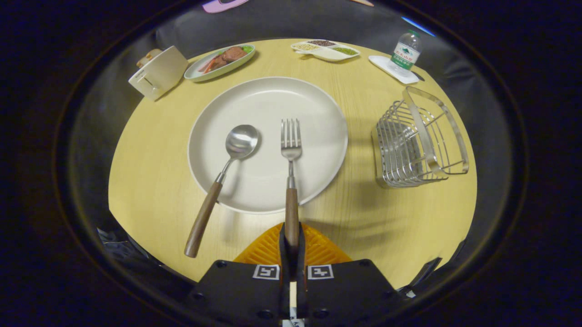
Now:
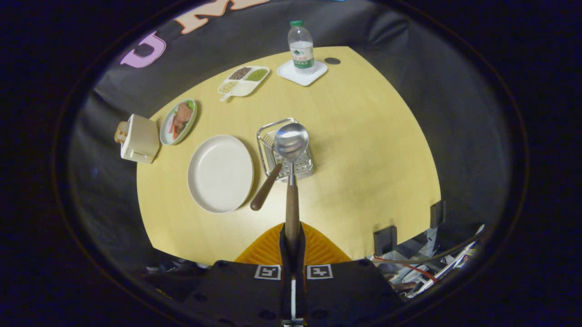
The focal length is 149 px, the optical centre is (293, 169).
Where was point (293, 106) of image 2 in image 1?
[389, 93]
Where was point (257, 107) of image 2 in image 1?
[344, 76]
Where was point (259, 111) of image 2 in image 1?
[347, 81]
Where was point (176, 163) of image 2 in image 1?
[188, 104]
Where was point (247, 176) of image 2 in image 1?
[314, 154]
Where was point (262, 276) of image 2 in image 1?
on the gripper
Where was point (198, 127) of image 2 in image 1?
[246, 70]
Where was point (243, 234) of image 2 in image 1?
hidden
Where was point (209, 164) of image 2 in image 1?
[244, 115]
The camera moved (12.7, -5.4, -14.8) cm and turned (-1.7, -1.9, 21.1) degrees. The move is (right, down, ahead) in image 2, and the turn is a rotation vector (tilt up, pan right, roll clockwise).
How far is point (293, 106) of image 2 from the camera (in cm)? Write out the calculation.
Same point in image 1: (389, 93)
Lens distortion: too large to triangulate
Estimated depth ≈ 35.9 cm
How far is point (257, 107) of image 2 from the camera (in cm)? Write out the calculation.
Same point in image 1: (344, 76)
Lens distortion: too large to triangulate
Estimated depth ≈ 37.8 cm
